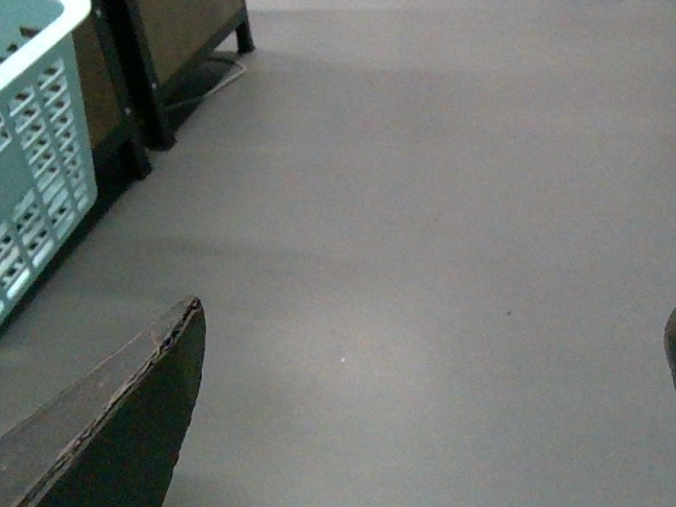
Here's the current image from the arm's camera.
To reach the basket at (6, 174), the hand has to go left.
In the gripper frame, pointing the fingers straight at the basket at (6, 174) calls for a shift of 27 centimetres to the left and 11 centimetres down.
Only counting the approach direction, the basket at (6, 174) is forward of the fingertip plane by 25 centimetres.
